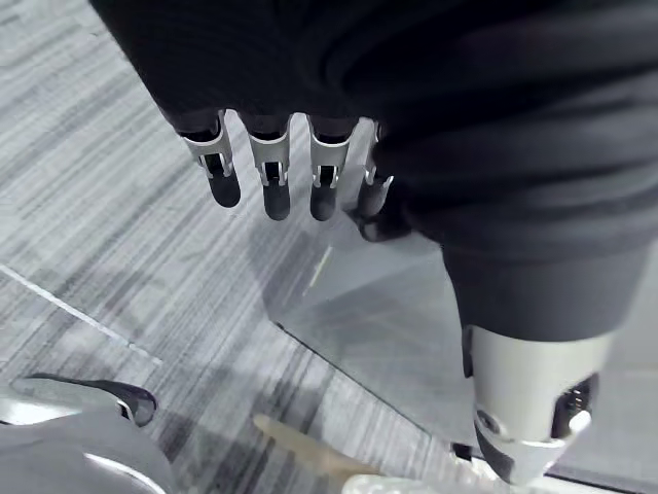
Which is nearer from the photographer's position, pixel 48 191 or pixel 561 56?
pixel 561 56

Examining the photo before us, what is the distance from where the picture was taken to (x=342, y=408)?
2.110 feet

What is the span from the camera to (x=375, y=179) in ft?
0.45

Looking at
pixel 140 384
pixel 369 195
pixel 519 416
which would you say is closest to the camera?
pixel 519 416

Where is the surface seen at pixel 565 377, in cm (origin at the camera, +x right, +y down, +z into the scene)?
(5.4, 2.8, 7.3)

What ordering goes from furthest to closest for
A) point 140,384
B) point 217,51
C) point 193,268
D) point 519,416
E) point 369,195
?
point 193,268 → point 140,384 → point 369,195 → point 519,416 → point 217,51

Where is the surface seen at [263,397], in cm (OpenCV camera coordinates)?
(-13.7, 26.2, 57.6)

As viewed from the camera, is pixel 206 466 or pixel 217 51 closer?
pixel 217 51

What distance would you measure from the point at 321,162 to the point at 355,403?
62.5 cm

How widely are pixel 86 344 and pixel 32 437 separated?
0.34 meters

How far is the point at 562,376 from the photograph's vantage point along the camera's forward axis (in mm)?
73

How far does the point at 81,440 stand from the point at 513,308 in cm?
29.7

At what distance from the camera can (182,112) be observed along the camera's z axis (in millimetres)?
86

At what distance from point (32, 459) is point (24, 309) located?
0.42 meters

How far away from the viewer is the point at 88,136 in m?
0.58

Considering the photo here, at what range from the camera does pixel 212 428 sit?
0.52m

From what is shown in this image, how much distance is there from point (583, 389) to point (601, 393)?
0.38 meters

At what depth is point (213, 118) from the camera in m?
0.11

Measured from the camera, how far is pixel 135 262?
0.55 metres

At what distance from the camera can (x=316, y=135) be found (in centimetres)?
13.2

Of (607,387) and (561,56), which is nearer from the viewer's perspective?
(561,56)

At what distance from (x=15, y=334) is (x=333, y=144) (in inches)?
23.27

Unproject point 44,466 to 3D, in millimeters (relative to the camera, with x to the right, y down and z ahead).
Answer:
(-167, 120, 173)
